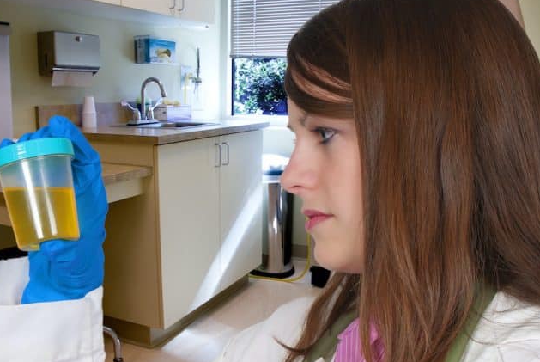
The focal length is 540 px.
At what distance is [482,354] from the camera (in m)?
0.60

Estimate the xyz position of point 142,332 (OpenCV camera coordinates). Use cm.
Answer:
(-60, 70, 252)

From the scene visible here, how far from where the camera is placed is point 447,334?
636mm

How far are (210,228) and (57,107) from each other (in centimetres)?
94

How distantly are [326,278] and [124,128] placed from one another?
149cm

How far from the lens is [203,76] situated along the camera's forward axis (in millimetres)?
3779

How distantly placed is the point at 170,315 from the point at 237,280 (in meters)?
0.73

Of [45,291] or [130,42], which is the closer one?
[45,291]

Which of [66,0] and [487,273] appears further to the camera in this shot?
[66,0]

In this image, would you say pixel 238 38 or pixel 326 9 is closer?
pixel 326 9

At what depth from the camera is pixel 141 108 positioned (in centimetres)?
309

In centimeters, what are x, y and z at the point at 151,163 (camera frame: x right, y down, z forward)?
(-51, -7, 233)

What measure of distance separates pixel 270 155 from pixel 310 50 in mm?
2970

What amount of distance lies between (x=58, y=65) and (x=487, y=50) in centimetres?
218

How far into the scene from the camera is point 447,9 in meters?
0.64

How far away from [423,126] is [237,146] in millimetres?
2413

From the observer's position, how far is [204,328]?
2726 millimetres

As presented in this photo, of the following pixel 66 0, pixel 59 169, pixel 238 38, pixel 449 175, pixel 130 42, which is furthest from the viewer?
pixel 238 38

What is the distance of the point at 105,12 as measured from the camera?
2.64 m

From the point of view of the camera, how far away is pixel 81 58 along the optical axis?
256 centimetres

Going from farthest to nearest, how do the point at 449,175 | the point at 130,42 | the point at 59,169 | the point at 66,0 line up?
the point at 130,42, the point at 66,0, the point at 59,169, the point at 449,175

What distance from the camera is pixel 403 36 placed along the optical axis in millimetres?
640

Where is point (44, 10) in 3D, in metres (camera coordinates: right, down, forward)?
(-1.01, -0.76, 2.44)
